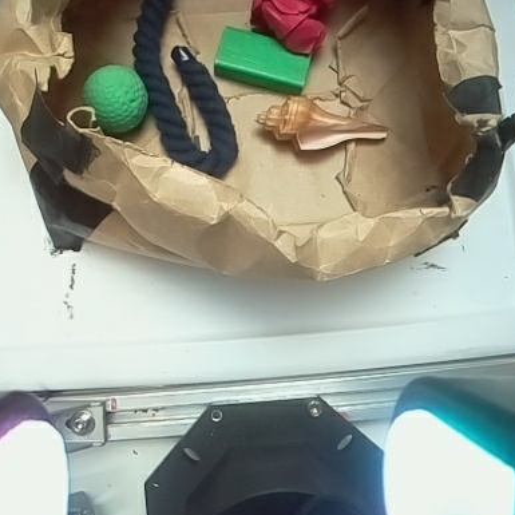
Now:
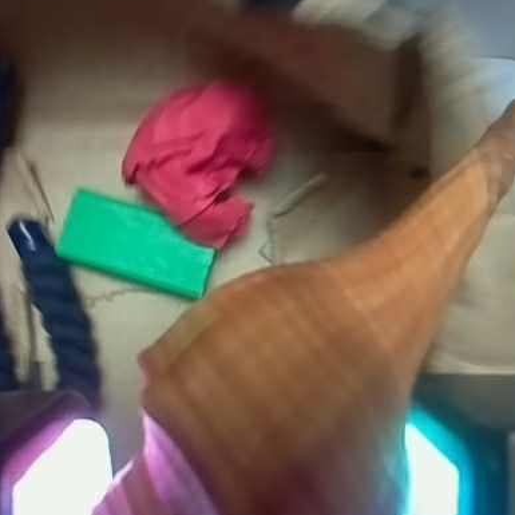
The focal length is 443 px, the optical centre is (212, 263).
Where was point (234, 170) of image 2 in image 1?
[315, 6]
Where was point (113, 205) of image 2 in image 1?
[241, 33]
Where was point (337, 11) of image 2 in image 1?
out of view
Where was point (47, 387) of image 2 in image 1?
[203, 148]
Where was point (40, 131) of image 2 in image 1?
[189, 0]
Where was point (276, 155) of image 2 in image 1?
[335, 6]
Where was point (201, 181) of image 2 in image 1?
[299, 4]
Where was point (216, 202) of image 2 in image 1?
[306, 19]
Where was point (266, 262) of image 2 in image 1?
[333, 73]
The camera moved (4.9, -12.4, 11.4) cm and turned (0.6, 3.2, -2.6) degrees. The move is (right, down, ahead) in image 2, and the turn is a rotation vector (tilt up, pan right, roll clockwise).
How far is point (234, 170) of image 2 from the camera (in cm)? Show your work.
Same point in image 1: (315, 6)
Lens distortion: too large to triangulate
Estimated depth ≈ 16.5 cm
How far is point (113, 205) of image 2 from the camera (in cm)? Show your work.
Same point in image 1: (241, 33)
Lens distortion: small
Without the rotation = (241, 33) rotated by (-0.6, -3.2, 2.6) degrees = (226, 40)
Parallax in y = 40 − 205 = -165 px
Pixels from centre = 40 − 263 = -223 px
Depth = (focal length × move down − pixels from centre × move ahead) ÷ parallax = (443 × (-12.4) − (-223) × 11.4) ÷ (-165) = (-5493.2 − (-2542.2)) ÷ (-165) = -2951 ÷ (-165) = 17.9 cm
